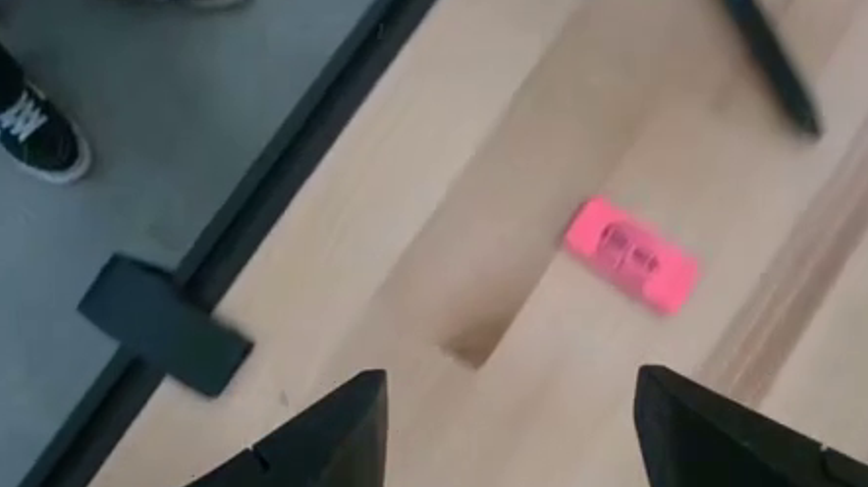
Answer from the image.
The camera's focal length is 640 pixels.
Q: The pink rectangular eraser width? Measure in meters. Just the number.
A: 0.023
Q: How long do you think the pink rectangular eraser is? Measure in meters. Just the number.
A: 0.049
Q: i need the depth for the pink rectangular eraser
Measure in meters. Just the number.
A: 0.232
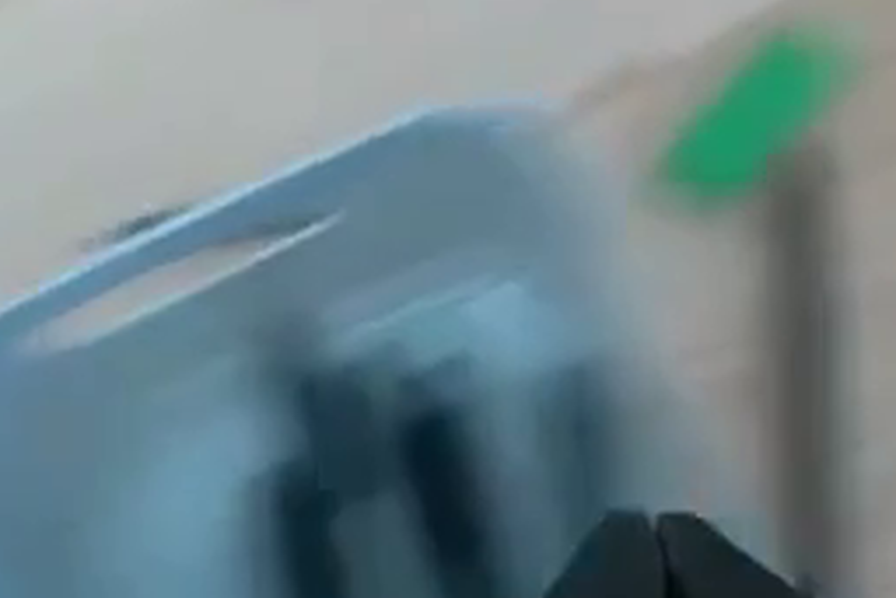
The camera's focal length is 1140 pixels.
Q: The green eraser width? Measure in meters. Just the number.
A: 0.021
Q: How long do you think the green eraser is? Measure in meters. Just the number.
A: 0.050
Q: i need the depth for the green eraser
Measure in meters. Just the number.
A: 0.267
